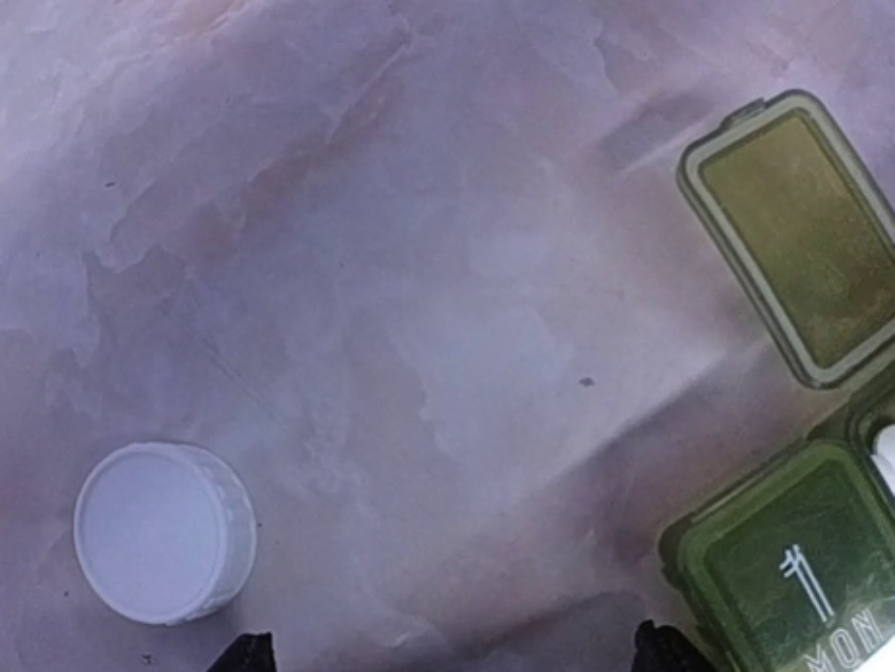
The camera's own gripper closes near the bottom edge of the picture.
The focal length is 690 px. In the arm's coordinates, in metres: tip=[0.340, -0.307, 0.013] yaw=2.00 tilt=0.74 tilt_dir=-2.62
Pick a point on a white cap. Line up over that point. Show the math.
White cap: pixel (165, 531)
Going straight down, the gripper lands at: (459, 658)
Gap right in the image ≈ -0.044 m
Gap up in the image ≈ 0.020 m
Image right, in the arm's axes = (cos(yaw), sin(yaw)) = (cos(2.00), sin(2.00)) = (-0.416, 0.909)
Image up, in the arm's axes = (-sin(yaw), cos(yaw)) = (-0.909, -0.416)
Move = gap right · image right + gap up · image up = -0.044 · (-0.416, 0.909) + 0.020 · (-0.909, -0.416) = (0.000, -0.048) m
Goal = tip + move = (0.340, -0.307) + (0.000, -0.048) = (0.340, -0.355) m
Distance to move = √(0.000² + (-0.048)²) = 0.048 m
Already lined up (within 0.02 m)? 0.048 ≥ 0.02, so no
